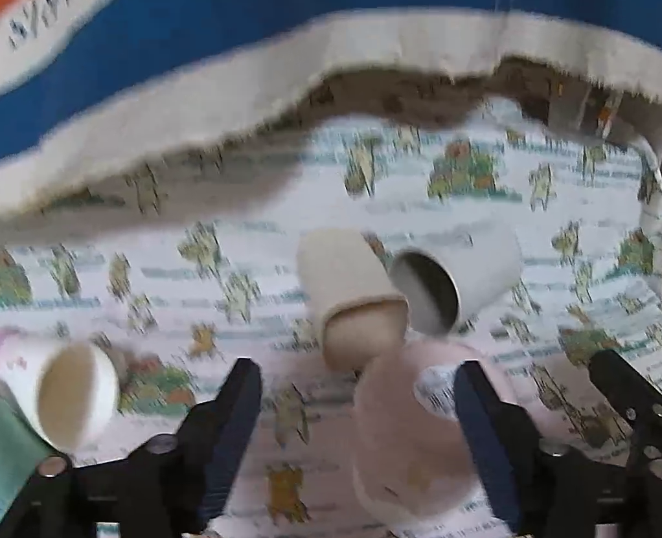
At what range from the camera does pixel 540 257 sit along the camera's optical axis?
0.406 m

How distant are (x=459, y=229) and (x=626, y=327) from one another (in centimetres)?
22.5

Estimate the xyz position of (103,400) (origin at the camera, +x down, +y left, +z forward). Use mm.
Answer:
(99, 173, 255)

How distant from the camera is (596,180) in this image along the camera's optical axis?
0.377 m

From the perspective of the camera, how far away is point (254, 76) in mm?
210

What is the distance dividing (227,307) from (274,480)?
0.180m

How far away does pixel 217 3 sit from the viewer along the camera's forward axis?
17.6 centimetres

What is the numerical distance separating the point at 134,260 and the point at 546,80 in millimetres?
566

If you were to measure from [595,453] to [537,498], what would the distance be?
247 mm

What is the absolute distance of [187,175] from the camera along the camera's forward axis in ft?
1.068

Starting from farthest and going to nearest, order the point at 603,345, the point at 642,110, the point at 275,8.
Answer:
the point at 642,110
the point at 603,345
the point at 275,8

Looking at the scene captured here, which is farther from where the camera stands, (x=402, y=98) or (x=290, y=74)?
(x=402, y=98)

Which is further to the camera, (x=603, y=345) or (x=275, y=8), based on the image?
(x=603, y=345)

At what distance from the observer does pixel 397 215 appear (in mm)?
370

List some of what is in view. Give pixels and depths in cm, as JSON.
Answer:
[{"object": "small paper cup", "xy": [65, 395], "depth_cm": 22.5}]

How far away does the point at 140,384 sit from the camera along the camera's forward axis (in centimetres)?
28.3

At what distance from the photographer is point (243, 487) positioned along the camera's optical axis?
0.729 ft

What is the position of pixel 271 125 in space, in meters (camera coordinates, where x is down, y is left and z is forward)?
(-0.125, 0.053, 0.330)
